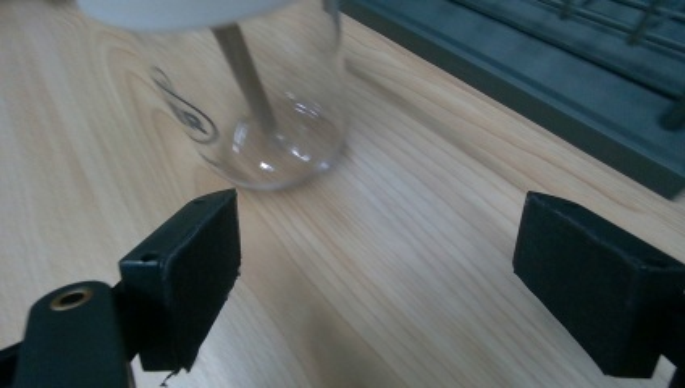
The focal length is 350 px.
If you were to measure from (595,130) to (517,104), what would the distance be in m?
0.037

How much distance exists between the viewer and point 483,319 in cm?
12.4

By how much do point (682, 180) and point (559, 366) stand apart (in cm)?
9.0

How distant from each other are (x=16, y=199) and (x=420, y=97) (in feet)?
0.701

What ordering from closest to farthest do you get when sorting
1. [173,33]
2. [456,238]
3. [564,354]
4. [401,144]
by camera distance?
[173,33] < [564,354] < [456,238] < [401,144]

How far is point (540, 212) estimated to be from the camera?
8.4 cm

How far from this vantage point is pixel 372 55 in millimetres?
217

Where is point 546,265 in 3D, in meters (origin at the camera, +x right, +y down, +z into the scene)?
(0.049, 0.017, 0.083)

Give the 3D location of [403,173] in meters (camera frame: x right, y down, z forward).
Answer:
(0.028, -0.009, 0.163)

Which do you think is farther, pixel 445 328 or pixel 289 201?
pixel 289 201

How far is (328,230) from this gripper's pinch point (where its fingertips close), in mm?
41

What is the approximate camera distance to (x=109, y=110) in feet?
0.683

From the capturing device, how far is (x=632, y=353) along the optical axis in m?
0.065

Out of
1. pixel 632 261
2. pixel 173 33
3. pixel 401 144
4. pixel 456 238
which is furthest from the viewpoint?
pixel 401 144

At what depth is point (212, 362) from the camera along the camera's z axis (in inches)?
4.85

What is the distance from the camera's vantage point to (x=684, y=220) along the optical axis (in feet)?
0.453

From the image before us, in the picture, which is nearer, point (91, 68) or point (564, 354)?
point (564, 354)

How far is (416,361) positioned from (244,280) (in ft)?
0.233

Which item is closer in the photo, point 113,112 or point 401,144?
point 401,144

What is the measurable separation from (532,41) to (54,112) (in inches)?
10.84

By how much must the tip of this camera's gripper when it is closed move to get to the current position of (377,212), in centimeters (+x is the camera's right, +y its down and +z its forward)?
(0.6, 0.2, 4.0)

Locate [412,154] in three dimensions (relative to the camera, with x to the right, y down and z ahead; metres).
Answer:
(0.034, -0.019, 0.169)

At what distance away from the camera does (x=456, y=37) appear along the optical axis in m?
0.194

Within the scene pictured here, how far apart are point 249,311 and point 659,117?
18.3 cm

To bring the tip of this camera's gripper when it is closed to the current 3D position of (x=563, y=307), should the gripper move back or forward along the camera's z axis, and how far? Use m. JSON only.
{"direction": "back", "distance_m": 0.034}

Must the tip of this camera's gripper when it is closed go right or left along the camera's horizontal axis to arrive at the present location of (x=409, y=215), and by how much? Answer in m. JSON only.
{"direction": "right", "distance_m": 0.020}

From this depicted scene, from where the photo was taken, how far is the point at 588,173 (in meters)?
0.154
